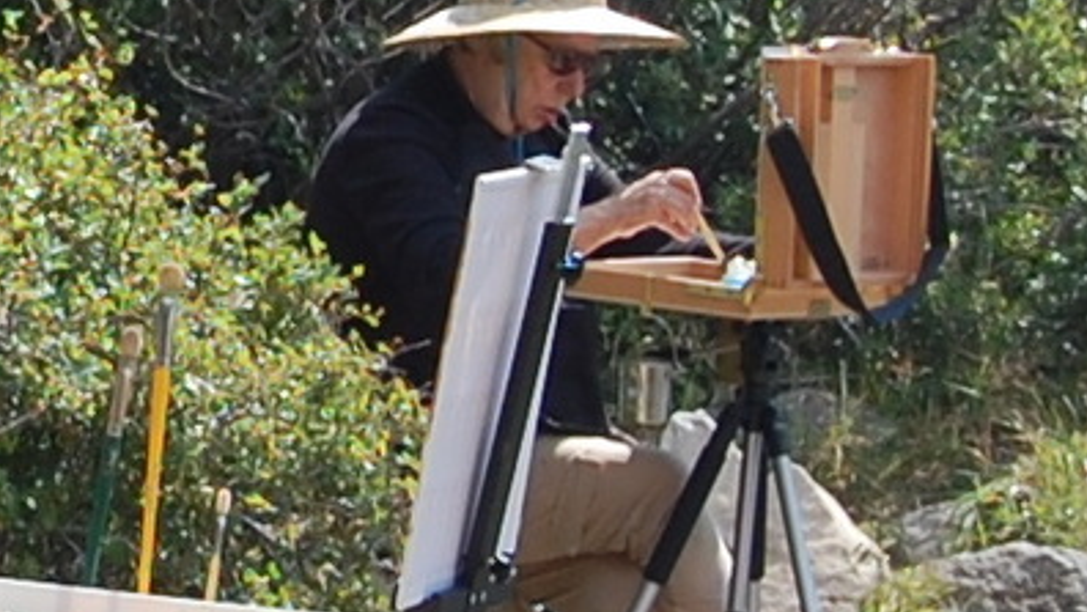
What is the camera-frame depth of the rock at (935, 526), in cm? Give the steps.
Edges: (889, 543), (972, 522)
Actual size parallel to the image plane ≈ 20.8 cm
Size in pixels = sqrt((972 - 889)^2 + (543 - 522)^2) = 86 px
Focal length ≈ 3510 px
Depth = focal length * actual size / size in pixels = 3510 * 20.8 / 86 = 848.9 cm
